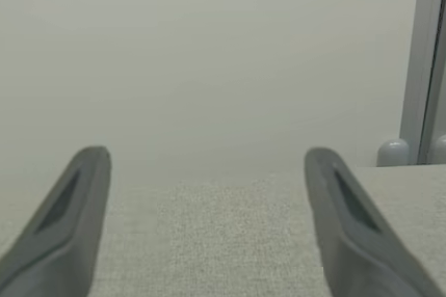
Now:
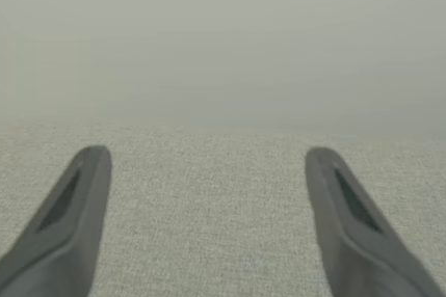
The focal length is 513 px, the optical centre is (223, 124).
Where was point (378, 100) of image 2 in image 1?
[289, 119]
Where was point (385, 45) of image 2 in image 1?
[287, 57]
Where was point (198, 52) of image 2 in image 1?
[73, 87]
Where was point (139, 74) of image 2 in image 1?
[8, 119]
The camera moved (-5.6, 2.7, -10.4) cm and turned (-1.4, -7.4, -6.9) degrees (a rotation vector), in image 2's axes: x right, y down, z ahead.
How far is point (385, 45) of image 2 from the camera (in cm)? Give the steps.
Match in image 1: (287, 57)
Lens distortion: small
With the camera's turn undone = (287, 57) rotated by (1.4, 7.4, 6.9) degrees = (365, 55)
Parallax in x = 365 - 385 = -20 px
Pixels from centre = 365 - 223 = 142 px
Depth = (focal length * move right - pixels from centre * move ahead) / parallax = (513 * (-5.6) - 142 * (-10.4)) / (-20) = (-2872.8 - (-1476.8)) / (-20) = -1396 / (-20) = 69.8 cm
